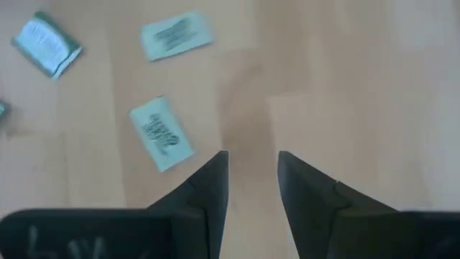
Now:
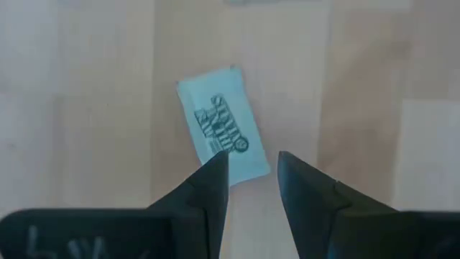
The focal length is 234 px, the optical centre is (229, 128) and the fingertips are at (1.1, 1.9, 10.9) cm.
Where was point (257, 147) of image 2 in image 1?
[183, 140]
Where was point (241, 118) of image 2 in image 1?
[170, 125]
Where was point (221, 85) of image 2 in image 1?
[155, 108]
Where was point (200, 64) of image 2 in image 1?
[141, 99]
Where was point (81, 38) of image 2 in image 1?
[72, 96]
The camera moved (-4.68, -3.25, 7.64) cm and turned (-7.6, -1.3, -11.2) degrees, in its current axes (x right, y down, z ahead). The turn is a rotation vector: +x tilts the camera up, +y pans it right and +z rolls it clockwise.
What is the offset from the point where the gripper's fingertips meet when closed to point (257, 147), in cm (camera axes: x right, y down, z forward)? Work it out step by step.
In image 1: (183, 140)
Lens distortion: small
Corrected for the turn = (183, 140) rotated by (7.6, 1.3, 11.2) degrees = (190, 100)
Parallax in x = 190 − 257 = -67 px
Pixels from centre = 190 − 229 = -39 px
Depth = (focal length × move right − pixels from centre × move ahead) / parallax = (234 × (-4.68) − (-39) × 7.64) / (-67) = (-1095.12 − (-297.96)) / (-67) = -797.16 / (-67) = 11.9 cm
Right of the camera = (x − centre x) × depth / focal length = (257 − 229) × 11.9 / 234 = 1.4 cm
Down from the camera = (y − centre y) × depth / focal length = (147 − 128) × 11.9 / 234 = 1.0 cm
Offset = (right, down, depth) − fingertips = (1.4, 1.0, 11.9) − (1.1, 1.9, 10.9) = (0.3, -0.9, 1.0) cm
Between the fingers? maybe
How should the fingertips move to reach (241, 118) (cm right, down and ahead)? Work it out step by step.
In image 1: (170, 125)
Lens distortion: small
Corrected for the turn = (170, 125) rotated by (7.6, 1.3, 11.2) degrees = (180, 83)
Parallax in x = 180 − 241 = -61 px
Pixels from centre = 180 − 229 = -49 px
Depth = (focal length × move right − pixels from centre × move ahead) / parallax = (234 × (-4.68) − (-49) × 7.64) / (-61) = (-1095.12 − (-374.36)) / (-61) = -720.76 / (-61) = 11.8 cm
Right of the camera = (x − centre x) × depth / focal length = (241 − 229) × 11.8 / 234 = 0.6 cm
Down from the camera = (y − centre y) × depth / focal length = (118 − 128) × 11.8 / 234 = -0.5 cm
Offset = (right, down, depth) − fingertips = (0.6, -0.5, 11.8) − (1.1, 1.9, 10.9) = (-0.5, -2.4, 0.9) cm
Between the fingers? no
